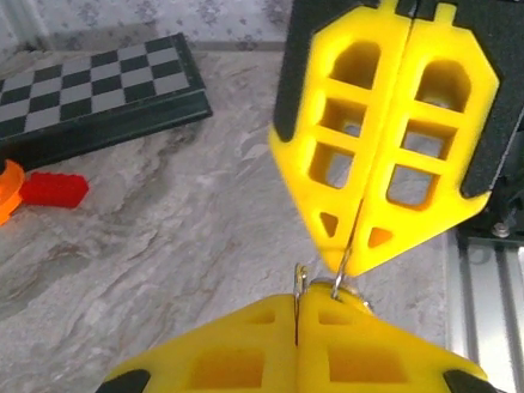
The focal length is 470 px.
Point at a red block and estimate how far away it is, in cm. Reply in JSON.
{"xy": [47, 188], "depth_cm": 50.1}
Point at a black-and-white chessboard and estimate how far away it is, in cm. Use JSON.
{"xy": [81, 104], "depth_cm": 58.1}
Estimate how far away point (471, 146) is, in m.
0.10
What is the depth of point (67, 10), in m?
0.85
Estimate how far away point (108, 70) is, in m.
0.64
